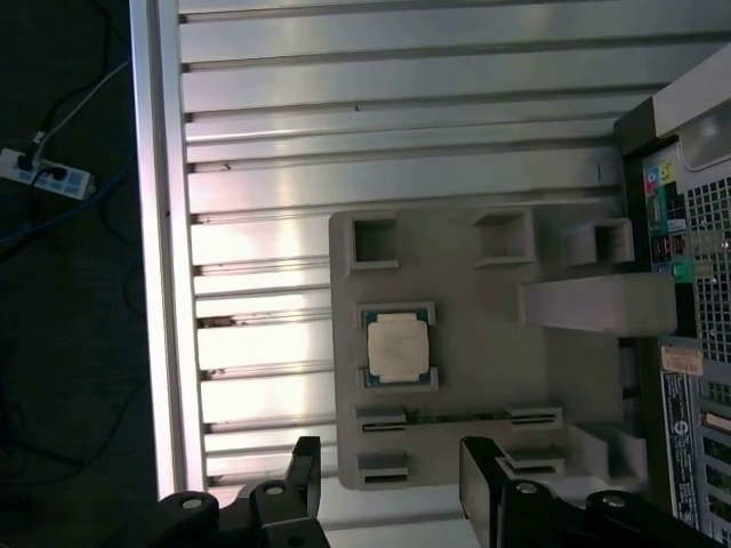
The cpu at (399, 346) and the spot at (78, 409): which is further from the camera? the spot at (78, 409)
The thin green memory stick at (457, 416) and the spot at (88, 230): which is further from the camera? the spot at (88, 230)
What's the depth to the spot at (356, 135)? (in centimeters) 35.0 cm
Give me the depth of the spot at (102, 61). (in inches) 46.3 in
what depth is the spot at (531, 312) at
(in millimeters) 323 mm
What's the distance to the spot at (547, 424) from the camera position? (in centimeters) 31.5 cm
